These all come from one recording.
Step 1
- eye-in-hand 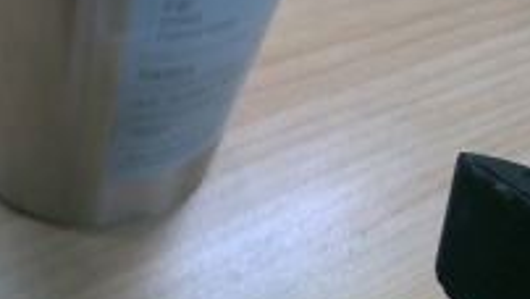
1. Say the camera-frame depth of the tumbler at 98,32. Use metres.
0.109 metres.
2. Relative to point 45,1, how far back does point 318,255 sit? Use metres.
0.082 metres.
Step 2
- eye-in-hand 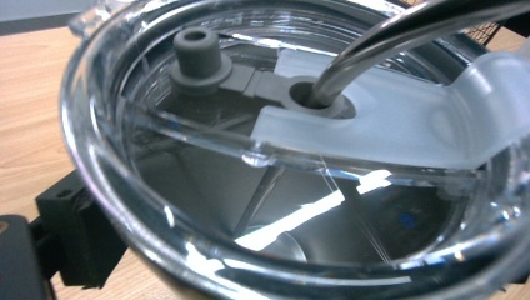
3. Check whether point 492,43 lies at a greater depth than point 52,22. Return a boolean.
False
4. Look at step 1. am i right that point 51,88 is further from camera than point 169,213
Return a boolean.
False
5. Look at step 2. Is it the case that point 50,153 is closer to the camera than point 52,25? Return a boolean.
True
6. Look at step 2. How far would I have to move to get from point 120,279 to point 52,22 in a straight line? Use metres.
1.743 metres.
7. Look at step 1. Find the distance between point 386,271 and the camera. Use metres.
0.191 metres.
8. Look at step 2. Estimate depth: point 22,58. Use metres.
0.295 metres.
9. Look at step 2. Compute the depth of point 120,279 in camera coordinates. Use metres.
0.173 metres.
